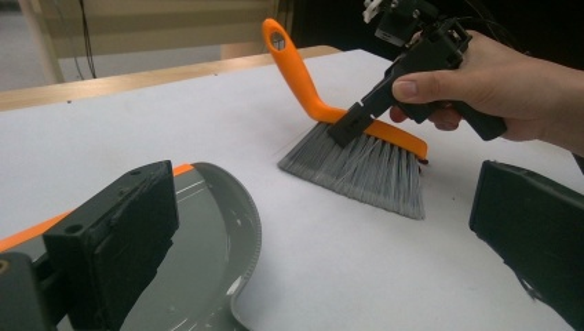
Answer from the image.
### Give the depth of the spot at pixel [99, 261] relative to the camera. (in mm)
57 mm

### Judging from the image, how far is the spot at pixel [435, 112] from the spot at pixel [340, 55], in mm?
428 mm

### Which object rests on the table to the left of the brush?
A grey dustpan with orange edging rests to the left of the brush.

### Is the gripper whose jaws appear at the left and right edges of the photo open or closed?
The gripper is open, with its jaws spread wide apart.

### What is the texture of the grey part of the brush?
Bristly, with many fine strands

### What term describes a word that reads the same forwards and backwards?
A palindrome

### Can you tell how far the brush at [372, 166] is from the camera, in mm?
288 mm

